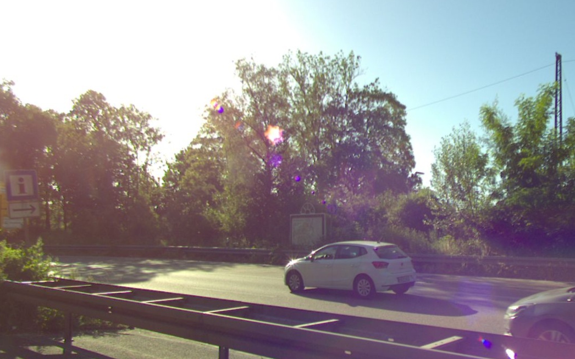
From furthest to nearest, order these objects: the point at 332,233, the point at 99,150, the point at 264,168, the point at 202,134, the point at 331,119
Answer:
the point at 202,134
the point at 99,150
the point at 331,119
the point at 264,168
the point at 332,233

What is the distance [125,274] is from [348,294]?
43.2ft

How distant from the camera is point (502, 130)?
20.3m

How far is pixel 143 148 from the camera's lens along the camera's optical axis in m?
58.4

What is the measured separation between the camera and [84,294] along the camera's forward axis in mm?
8903

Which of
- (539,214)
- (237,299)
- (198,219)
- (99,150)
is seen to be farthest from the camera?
(99,150)

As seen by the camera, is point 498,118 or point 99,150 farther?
point 99,150

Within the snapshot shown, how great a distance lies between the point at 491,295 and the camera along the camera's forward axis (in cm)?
1391

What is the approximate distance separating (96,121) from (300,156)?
97.4 ft

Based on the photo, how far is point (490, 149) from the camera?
2386 centimetres

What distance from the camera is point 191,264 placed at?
98.9 ft

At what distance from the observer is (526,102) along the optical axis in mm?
19858

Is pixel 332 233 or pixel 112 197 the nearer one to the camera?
pixel 332 233

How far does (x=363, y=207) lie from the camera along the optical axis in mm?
31799

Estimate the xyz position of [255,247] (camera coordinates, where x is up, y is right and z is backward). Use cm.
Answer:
(-377, -172, -3135)

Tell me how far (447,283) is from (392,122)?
36833mm

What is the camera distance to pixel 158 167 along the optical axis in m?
60.5

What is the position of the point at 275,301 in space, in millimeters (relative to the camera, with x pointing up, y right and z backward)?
(-3028, -277, -13989)

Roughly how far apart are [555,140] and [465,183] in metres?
5.10

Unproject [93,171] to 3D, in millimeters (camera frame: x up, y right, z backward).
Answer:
(645, -18829, -56424)

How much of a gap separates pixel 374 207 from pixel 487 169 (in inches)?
296

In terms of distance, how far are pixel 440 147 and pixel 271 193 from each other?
1413 centimetres

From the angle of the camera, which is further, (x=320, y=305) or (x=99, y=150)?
(x=99, y=150)
